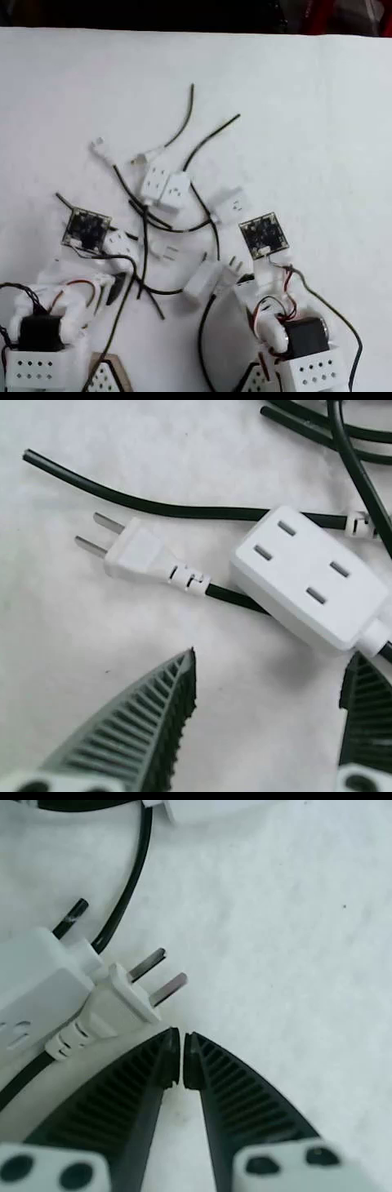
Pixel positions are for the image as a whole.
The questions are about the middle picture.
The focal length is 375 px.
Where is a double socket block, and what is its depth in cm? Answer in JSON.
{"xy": [310, 578], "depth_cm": 11.0}
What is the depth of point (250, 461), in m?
0.14
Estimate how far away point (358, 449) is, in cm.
13.3
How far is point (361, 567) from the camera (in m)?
0.11
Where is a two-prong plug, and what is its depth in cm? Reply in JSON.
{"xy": [139, 551], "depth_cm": 13.0}
